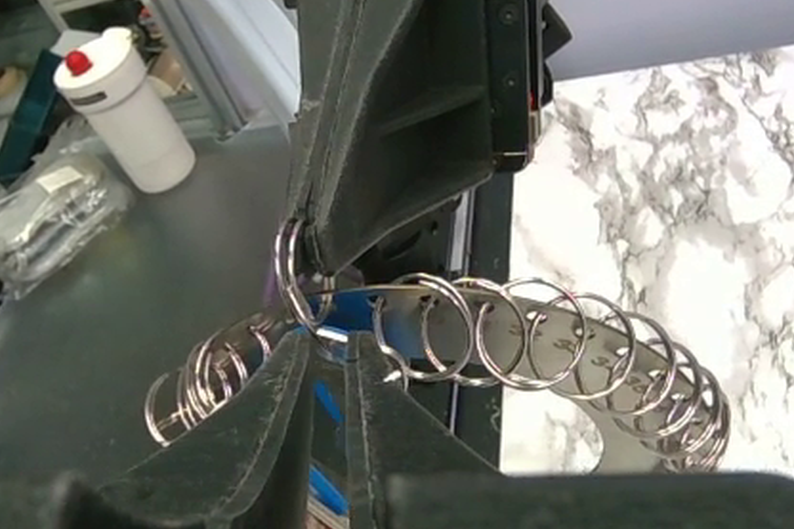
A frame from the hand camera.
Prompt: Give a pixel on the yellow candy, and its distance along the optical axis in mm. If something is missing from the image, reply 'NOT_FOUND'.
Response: NOT_FOUND

